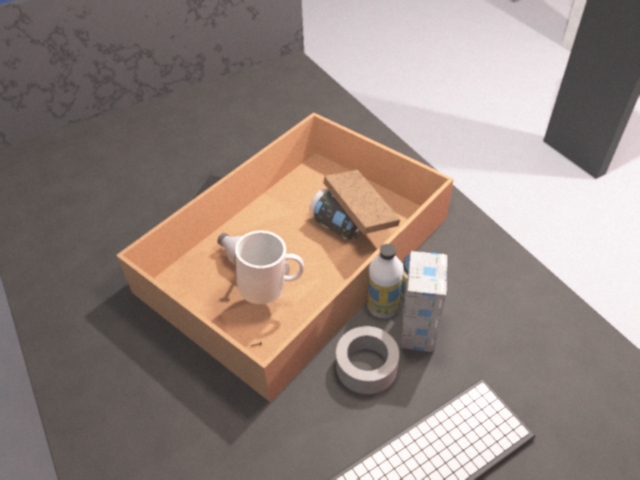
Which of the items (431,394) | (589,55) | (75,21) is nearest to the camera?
(431,394)

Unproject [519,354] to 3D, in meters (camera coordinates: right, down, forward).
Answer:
(0.379, 0.217, 1.122)

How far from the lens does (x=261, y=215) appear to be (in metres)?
1.392

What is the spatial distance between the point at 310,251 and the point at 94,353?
0.488 meters

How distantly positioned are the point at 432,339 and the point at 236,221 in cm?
54.3

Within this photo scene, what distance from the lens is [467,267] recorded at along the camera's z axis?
127.0 cm

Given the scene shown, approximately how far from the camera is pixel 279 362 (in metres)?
1.019

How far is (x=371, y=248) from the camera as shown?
131.1 cm

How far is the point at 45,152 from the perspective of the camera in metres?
1.582

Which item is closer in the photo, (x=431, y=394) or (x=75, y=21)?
(x=431, y=394)

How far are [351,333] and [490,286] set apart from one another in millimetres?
332

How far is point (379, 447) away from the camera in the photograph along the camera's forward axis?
992mm

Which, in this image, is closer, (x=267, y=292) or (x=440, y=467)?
(x=440, y=467)

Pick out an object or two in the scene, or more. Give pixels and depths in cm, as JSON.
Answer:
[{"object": "box", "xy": [361, 202], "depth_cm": 126.7}, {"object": "bottle", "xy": [385, 282], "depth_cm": 110.3}]

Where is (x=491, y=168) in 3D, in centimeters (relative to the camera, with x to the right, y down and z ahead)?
(69.8, -29.1, 240.6)

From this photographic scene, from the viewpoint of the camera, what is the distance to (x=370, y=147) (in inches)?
54.81

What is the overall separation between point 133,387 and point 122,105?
92.8 cm

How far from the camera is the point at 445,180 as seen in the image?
1295 mm
